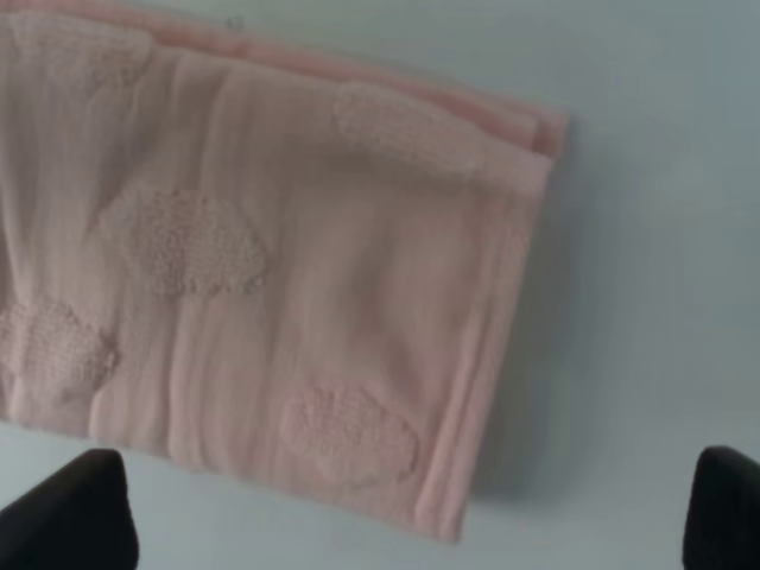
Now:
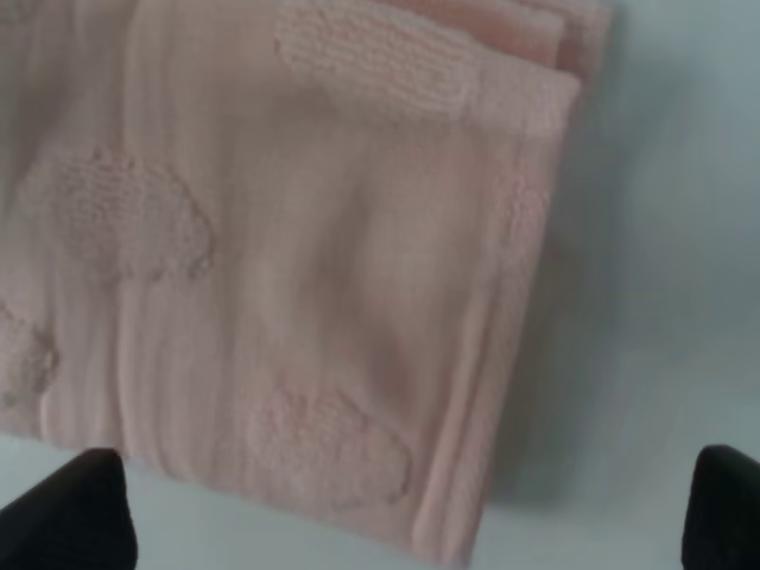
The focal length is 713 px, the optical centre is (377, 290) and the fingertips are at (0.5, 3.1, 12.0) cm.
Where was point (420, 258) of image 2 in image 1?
[431, 284]
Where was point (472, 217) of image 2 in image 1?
[471, 255]
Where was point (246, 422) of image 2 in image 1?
[280, 414]
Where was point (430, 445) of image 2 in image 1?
[434, 432]
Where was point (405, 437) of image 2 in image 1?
[414, 425]
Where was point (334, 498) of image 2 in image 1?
[352, 477]
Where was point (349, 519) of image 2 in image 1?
[363, 497]
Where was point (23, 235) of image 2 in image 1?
[99, 254]
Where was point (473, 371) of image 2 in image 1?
[470, 372]
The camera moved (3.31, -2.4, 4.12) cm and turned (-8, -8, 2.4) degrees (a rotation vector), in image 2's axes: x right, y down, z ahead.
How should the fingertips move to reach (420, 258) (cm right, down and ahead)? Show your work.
Match in image 1: (431, 284)
Lens distortion: small
With the camera's turn undone = (431, 284) rotated by (8, 8, -2.4) degrees = (532, 178)
Shift in x = 532 − 420 = 112 px
Pixels from centre = 532 − 377 = 155 px
Depth = (focal length × move right − pixels from centre × move ahead) / shift = (713 × 3.31 − 155 × 4.12) / 112 = (2360.03 − 638.6) / 112 = 1721.43 / 112 = 15.4 cm
Right of the camera = (x − centre x) × depth / focal length = (420 − 377) × 15.4 / 713 = 0.9 cm
Down from the camera = (y − centre y) × depth / focal length = (258 − 290) × 15.4 / 713 = -0.7 cm
Offset = (right, down, depth) − fingertips = (0.9, -0.7, 15.4) − (0.5, 3.1, 12.0) = (0.4, -3.8, 3.4) cm
Would the fingertips close on that exact spot? no
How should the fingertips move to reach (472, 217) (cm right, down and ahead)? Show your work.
Match in image 1: (471, 255)
Lens distortion: small
With the camera's turn undone = (471, 255) rotated by (8, 8, -2.4) degrees = (574, 145)
Shift in x = 574 − 472 = 102 px
Pixels from centre = 574 − 377 = 197 px
Depth = (focal length × move right − pixels from centre × move ahead) / shift = (713 × 3.31 − 197 × 4.12) / 102 = (2360.03 − 811.64) / 102 = 1548.39 / 102 = 15.2 cm
Right of the camera = (x − centre x) × depth / focal length = (472 − 377) × 15.2 / 713 = 2.0 cm
Down from the camera = (y − centre y) × depth / focal length = (217 − 290) × 15.2 / 713 = -1.6 cm
Offset = (right, down, depth) − fingertips = (2.0, -1.6, 15.2) − (0.5, 3.1, 12.0) = (1.5, -4.7, 3.2) cm
Would the fingertips close on that exact spot? no
